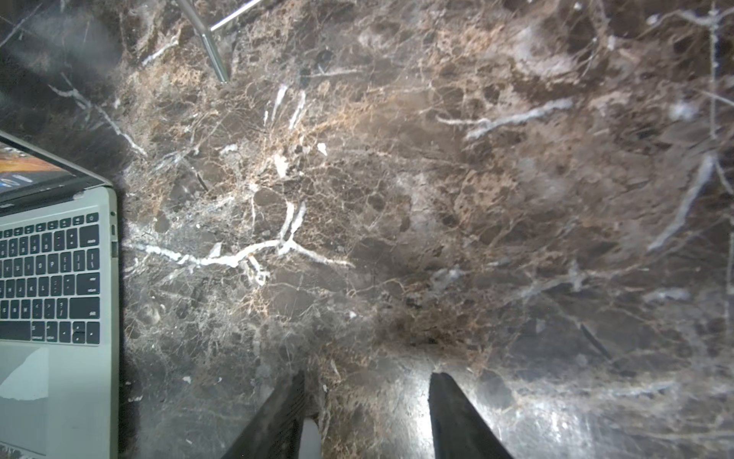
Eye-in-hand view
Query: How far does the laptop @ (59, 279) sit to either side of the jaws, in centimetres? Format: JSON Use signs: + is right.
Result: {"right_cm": -26.8}
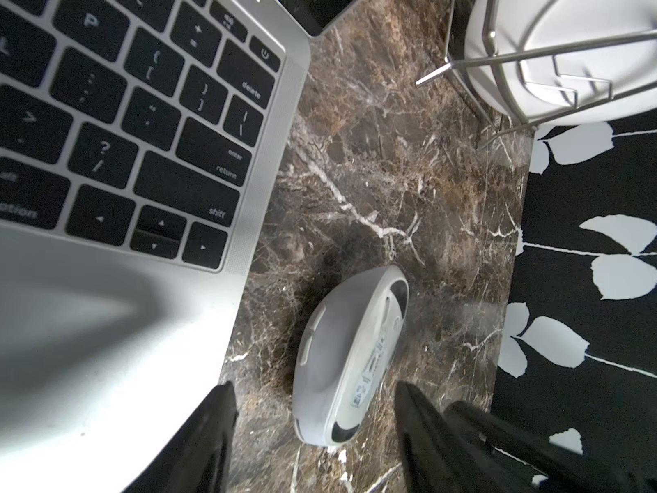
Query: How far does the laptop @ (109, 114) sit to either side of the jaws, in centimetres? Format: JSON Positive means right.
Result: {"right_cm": -7.0}
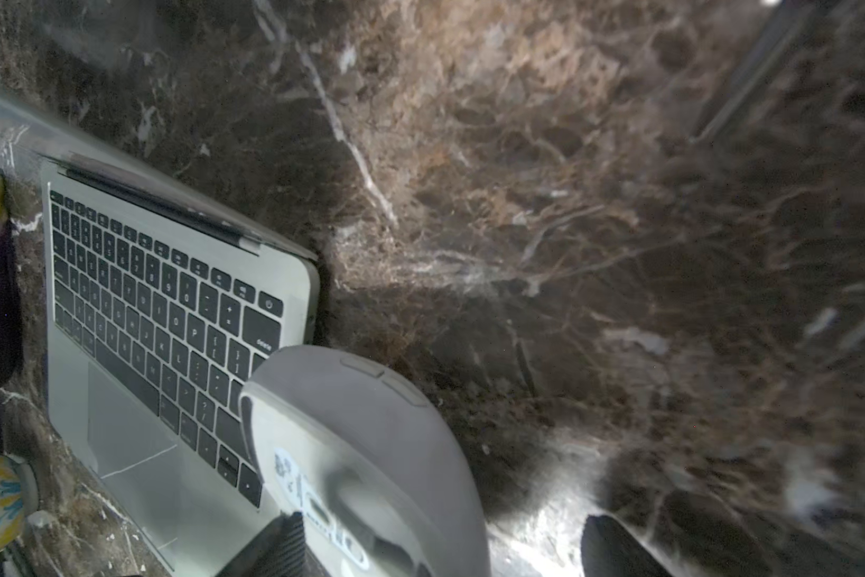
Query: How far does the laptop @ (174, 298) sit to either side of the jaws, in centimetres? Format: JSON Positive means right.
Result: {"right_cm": -14.7}
